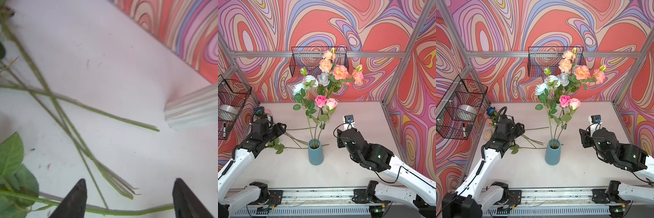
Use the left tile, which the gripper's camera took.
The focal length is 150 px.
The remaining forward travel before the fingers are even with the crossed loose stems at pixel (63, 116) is 0.17m.
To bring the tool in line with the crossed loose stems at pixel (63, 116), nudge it left.
